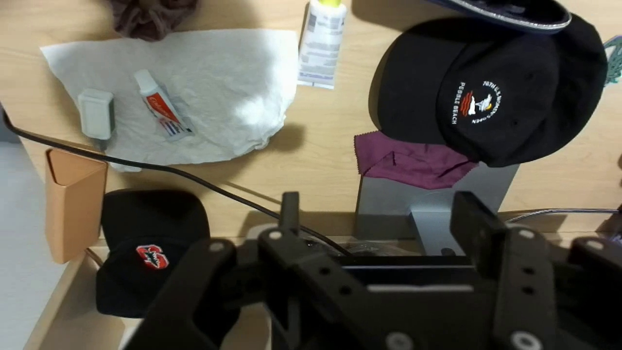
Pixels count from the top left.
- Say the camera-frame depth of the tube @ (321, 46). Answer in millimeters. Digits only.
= 392
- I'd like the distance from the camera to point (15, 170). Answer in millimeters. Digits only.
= 1081
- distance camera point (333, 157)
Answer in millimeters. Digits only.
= 516
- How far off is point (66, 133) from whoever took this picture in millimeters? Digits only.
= 453
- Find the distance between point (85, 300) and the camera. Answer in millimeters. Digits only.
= 566
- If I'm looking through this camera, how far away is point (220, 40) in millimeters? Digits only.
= 395
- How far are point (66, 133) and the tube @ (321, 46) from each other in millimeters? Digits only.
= 340
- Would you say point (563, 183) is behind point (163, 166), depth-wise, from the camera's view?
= yes
